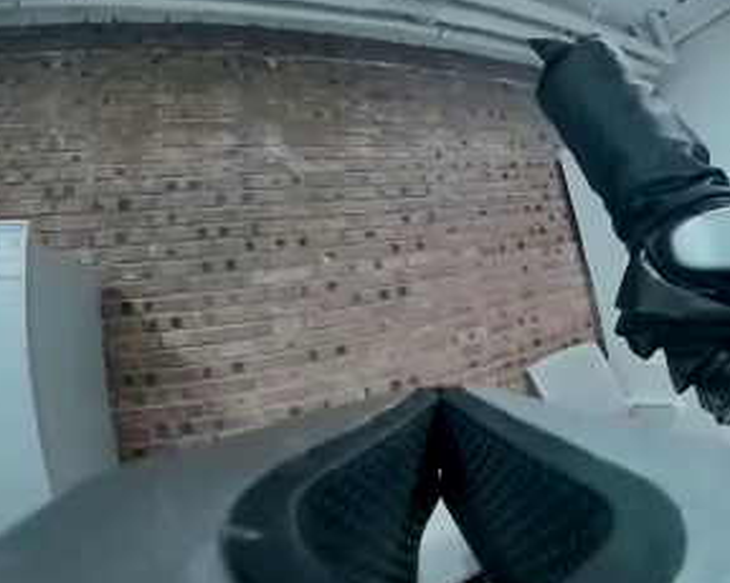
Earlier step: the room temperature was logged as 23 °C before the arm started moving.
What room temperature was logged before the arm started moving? The logged room temperature was 23 °C.
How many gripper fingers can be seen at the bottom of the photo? Two fingers
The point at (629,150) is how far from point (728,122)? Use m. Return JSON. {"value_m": 2.82}
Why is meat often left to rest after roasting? Resting helps the meat keep more of its juices when it is cut.
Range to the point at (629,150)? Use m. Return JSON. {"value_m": 0.17}
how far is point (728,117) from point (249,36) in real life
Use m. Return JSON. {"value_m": 2.89}
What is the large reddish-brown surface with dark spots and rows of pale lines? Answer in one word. Wall
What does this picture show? A dark gripper with textured inner surfaces points over a pale surface toward a brick wall, with something wrapped in shiny black material on the right.
